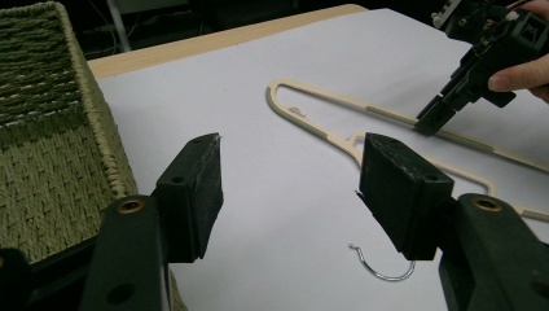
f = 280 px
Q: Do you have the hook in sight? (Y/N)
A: Y
